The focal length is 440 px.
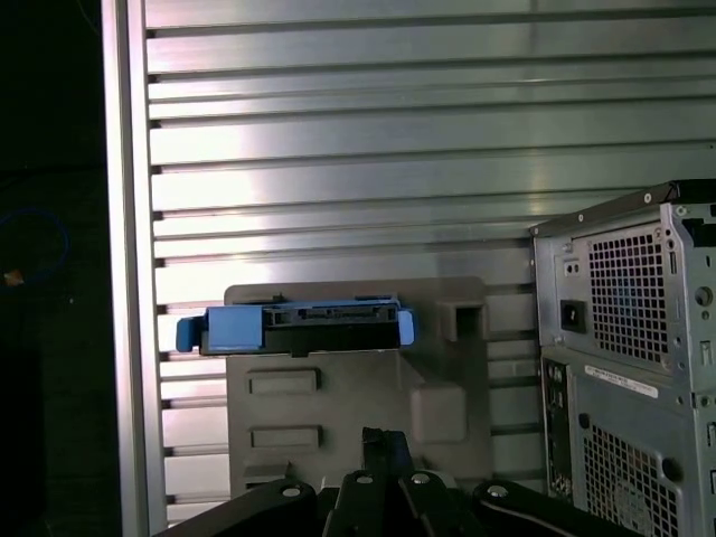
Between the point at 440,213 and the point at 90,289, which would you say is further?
the point at 90,289

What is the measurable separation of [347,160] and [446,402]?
23.0 cm

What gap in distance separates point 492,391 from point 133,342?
308mm

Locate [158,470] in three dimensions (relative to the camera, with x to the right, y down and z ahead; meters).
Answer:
(-0.168, 0.165, 0.367)

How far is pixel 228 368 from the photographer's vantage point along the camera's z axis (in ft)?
1.195

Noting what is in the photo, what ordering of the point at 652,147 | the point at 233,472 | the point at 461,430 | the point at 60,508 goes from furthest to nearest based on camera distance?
the point at 60,508 → the point at 652,147 → the point at 233,472 → the point at 461,430

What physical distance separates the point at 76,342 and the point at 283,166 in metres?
1.085

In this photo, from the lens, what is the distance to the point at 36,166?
1.180 m

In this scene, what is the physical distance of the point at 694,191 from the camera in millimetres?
210

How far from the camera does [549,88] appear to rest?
38.6 centimetres

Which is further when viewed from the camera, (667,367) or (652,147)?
(652,147)

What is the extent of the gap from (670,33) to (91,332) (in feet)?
4.317

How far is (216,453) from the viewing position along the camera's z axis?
1.211 ft

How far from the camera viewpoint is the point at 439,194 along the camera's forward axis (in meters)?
0.381

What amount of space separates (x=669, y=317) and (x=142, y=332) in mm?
371

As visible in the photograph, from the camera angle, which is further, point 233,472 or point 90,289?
point 90,289

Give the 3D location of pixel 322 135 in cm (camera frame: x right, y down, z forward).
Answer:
(-3.1, -11.9, 38.0)

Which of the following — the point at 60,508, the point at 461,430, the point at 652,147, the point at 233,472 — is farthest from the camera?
the point at 60,508

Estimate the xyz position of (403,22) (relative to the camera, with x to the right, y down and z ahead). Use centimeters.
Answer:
(3.9, -22.0, 38.4)

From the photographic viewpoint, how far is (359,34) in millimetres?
383

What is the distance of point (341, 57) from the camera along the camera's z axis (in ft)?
1.253

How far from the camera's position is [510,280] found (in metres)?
0.380

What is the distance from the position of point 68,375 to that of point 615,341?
130.8 centimetres
